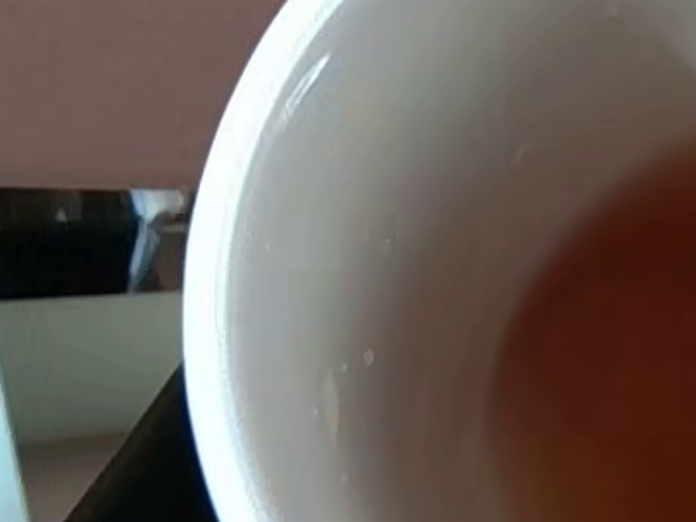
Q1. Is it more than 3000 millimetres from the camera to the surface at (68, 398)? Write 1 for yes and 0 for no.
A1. 0

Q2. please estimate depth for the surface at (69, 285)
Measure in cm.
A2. 212.9

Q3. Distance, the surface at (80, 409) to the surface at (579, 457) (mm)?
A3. 1880

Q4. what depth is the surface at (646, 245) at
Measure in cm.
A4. 12.8

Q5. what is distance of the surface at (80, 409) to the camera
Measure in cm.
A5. 194.4

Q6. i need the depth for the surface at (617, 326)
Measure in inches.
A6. 5.2

